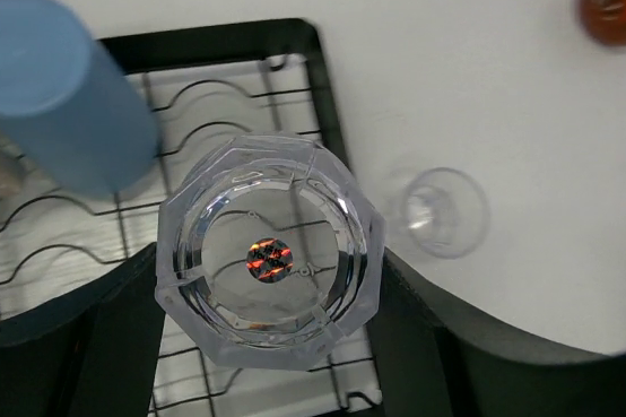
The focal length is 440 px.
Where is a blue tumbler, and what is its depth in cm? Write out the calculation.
Position in the image: (53, 85)
Edges: (10, 138), (102, 46)
Apparent size = √((102 - 10)² + (138 - 46)²) = 130 px
Physical size ≈ 6.2 cm
Depth = focal length × physical size / apparent size = 440 × 6.2 / 130 = 21.0 cm
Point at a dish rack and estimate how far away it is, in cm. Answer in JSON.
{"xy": [319, 74], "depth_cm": 32.6}
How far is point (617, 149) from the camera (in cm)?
41.6
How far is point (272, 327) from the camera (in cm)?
11.6
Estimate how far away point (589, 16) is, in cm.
41.6
